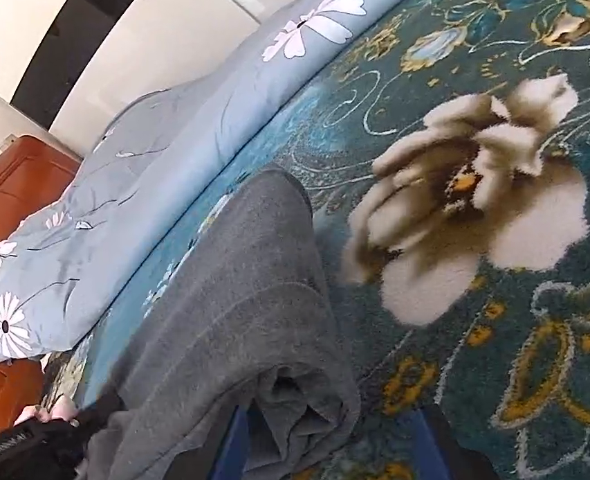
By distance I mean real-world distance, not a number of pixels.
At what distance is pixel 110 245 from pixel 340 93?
0.586 metres

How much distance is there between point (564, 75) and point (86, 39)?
2.018 m

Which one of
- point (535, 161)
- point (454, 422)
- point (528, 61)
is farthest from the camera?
point (528, 61)

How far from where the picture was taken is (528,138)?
0.186 metres

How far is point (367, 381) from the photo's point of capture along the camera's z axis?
0.573 ft

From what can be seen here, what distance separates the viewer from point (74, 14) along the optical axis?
1.562 m

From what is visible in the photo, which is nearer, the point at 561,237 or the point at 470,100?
the point at 561,237

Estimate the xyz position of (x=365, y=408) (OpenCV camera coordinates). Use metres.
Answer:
(0.029, 0.070, 0.167)

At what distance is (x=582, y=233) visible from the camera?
0.431 ft

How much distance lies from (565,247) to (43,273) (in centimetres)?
106.4

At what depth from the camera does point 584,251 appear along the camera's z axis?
127 millimetres

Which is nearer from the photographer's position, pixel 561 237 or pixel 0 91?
pixel 561 237

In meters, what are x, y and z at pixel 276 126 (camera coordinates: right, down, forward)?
(-0.026, -0.155, 0.565)

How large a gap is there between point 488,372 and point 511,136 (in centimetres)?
12.8

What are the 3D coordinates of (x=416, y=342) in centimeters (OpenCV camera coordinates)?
(5.0, 4.2, 16.7)

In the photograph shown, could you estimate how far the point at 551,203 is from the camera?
0.498 ft

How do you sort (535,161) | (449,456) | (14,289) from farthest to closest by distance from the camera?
(14,289) > (535,161) > (449,456)

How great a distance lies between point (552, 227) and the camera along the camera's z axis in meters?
0.144

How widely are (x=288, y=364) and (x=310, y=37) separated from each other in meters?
0.517

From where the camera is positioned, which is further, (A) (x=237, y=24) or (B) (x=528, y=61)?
(A) (x=237, y=24)

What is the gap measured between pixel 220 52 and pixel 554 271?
6.102 feet

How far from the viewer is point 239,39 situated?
67.05 inches

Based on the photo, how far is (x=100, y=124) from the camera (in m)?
1.892
